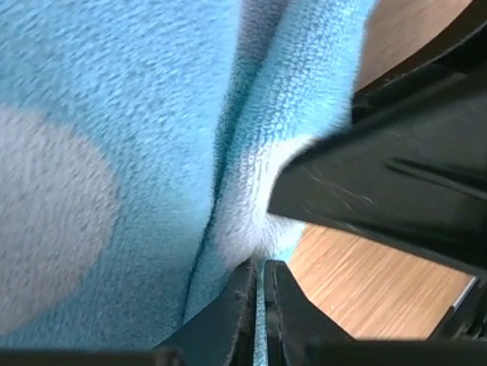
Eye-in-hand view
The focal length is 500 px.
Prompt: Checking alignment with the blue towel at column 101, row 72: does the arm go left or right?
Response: Left

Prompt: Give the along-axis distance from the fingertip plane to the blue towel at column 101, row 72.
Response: ~1 cm

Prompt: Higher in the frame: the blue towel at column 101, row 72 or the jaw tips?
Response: The blue towel at column 101, row 72

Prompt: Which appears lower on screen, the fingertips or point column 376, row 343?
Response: Point column 376, row 343

